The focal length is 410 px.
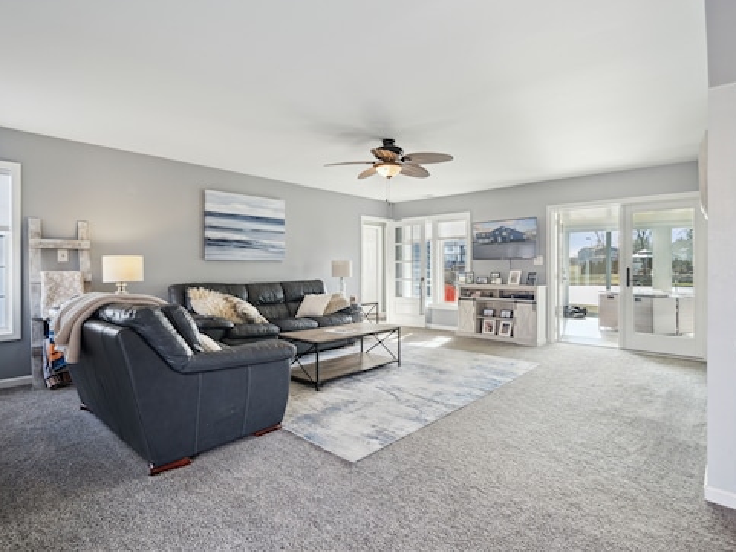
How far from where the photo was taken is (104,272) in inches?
167

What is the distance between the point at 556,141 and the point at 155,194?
471cm

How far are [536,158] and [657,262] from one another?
2201mm

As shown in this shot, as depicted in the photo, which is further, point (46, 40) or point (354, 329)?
point (354, 329)

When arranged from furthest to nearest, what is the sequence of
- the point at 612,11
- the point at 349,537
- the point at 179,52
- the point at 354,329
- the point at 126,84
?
the point at 354,329
the point at 126,84
the point at 179,52
the point at 612,11
the point at 349,537

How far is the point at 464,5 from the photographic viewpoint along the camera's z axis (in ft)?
6.88

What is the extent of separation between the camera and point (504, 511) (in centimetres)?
195

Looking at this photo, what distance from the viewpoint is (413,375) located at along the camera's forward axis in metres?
4.31

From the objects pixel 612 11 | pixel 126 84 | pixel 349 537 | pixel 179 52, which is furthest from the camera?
pixel 126 84

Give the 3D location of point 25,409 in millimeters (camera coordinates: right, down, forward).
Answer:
(-2821, 1098, 3429)

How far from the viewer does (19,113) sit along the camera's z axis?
3.66 meters

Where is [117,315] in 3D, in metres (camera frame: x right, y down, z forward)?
(-1.43, 0.23, 2.36)

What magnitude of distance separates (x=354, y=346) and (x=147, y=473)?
11.7 ft

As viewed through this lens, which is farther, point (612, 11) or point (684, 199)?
point (684, 199)

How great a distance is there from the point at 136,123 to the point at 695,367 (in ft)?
21.2

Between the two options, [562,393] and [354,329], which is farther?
[354,329]

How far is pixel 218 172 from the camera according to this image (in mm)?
5623

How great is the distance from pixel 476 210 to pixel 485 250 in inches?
29.5

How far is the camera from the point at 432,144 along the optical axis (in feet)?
14.5

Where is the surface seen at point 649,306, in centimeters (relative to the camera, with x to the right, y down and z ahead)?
(379, 41, 536)

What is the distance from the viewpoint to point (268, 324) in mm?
4991

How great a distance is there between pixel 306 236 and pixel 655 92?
497 centimetres

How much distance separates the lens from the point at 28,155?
4.14 m
